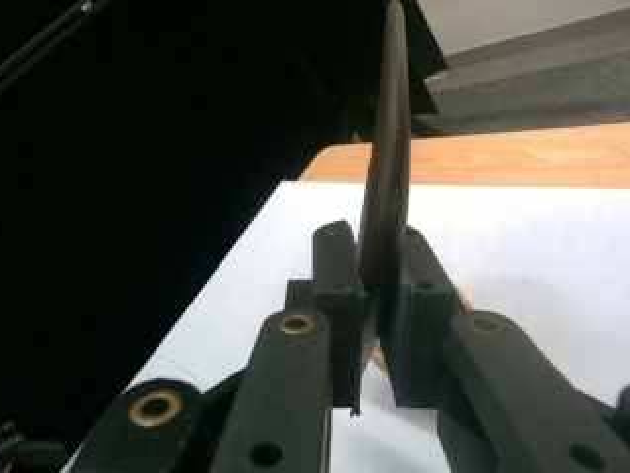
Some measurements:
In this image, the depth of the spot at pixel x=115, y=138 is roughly 108.4 centimeters.
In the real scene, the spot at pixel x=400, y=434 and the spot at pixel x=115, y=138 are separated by 103.7 centimeters, point to point.
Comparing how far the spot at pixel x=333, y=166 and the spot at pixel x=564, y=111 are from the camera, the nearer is the spot at pixel x=333, y=166.
